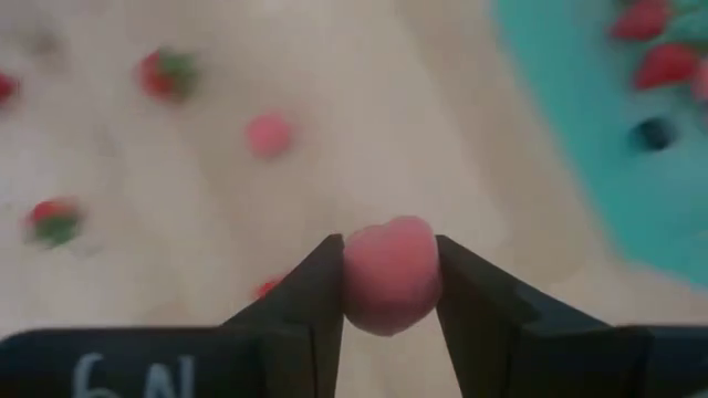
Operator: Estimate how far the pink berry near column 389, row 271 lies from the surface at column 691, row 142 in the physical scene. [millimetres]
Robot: 327 millimetres
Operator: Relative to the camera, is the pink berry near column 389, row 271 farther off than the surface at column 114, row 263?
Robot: Nope
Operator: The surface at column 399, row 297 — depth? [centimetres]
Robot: 8.9 centimetres
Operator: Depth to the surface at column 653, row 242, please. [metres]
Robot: 0.274 metres
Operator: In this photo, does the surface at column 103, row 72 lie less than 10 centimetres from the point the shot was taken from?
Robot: Nope
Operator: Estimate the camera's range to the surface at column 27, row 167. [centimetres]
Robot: 26.2 centimetres
